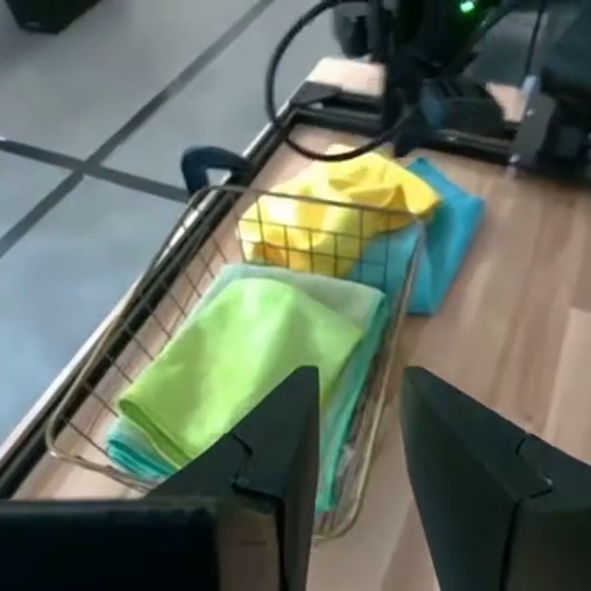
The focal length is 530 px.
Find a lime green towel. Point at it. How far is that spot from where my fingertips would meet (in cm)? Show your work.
Where the fingertips would meet: at (368, 393), depth ≈ 11.0 cm
Lime green towel: at (266, 330), depth ≈ 43.3 cm
Ahead = object depth − fingertip depth = 43.3 − 11.0 = 32.3 cm
Right of the fingertips ≈ -5.3 cm
Down from the fingertips ≈ 0.6 cm
Straight-line distance = √(ahead² + right² + down²) = √(32.3² + (-5.3)² + 0.6²) = 32.7 cm
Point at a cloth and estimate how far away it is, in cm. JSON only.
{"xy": [452, 229], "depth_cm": 60.1}
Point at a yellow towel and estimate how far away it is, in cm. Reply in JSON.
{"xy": [299, 235], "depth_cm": 56.4}
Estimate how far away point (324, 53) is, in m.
2.558
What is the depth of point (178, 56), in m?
2.656
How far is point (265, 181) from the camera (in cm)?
70.8
